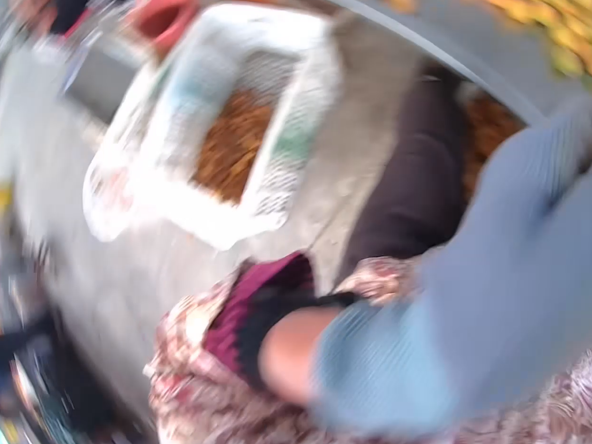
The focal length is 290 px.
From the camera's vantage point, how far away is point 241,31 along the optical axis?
0.676 metres

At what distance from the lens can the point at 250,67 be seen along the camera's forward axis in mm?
853

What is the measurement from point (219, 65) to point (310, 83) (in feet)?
1.065

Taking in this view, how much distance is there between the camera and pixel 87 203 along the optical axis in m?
0.839

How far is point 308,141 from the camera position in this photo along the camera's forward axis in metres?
0.662

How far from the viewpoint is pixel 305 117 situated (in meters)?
0.637

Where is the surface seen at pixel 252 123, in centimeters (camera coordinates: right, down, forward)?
(-13.1, -28.3, 81.2)

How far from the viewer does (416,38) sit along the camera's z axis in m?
0.304

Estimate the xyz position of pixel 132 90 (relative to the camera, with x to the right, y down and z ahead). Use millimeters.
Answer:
(-453, -346, 645)

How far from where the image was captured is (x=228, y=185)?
0.849 metres

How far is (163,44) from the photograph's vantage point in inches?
23.40

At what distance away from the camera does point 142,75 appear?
0.627 m

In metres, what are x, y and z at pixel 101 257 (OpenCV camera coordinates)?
(-0.981, 0.176, 1.217)

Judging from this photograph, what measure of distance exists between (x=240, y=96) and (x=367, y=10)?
57.8 cm
